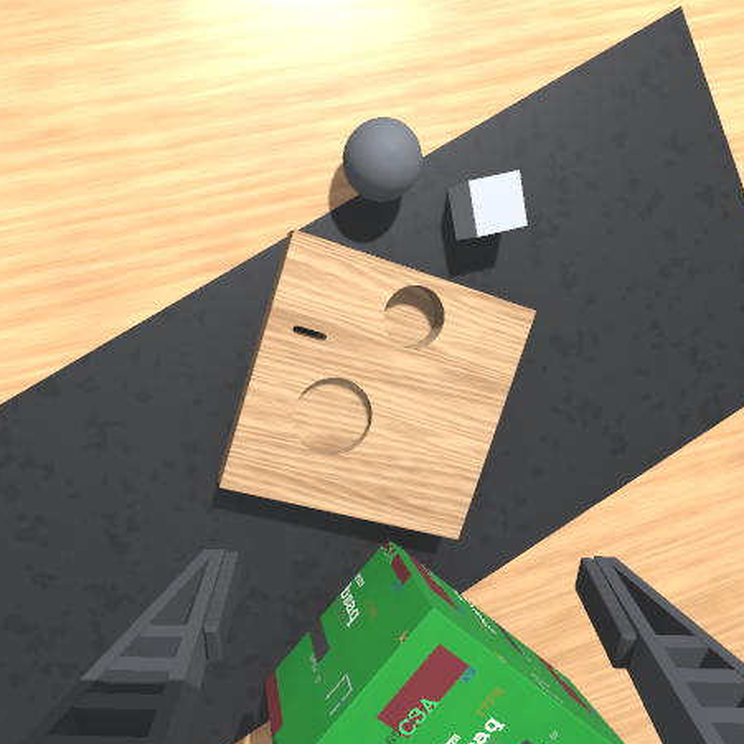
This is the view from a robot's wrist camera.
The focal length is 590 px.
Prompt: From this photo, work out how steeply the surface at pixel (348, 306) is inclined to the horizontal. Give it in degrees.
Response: 0

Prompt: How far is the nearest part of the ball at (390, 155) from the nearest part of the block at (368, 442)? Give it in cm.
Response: 3

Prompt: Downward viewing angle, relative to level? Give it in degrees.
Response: 72

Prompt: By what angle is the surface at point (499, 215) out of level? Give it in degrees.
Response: 0

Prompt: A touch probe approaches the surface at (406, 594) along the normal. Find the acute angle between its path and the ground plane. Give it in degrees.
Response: 0

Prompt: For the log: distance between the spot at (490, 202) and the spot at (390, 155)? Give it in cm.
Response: 6

